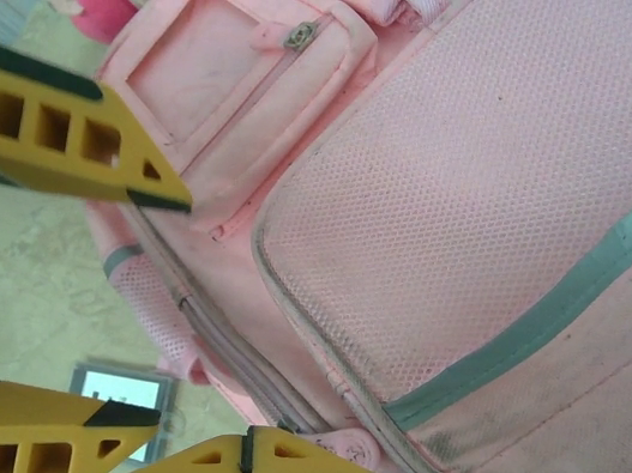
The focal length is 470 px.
To put the plush doll at pixel (98,17) at the image centre by sliding the object itself, should it move left or right? Answer: Right
To shove the plush doll at pixel (98,17) toward the middle of the image, which side of it do you press on, right or left? Answer: Left
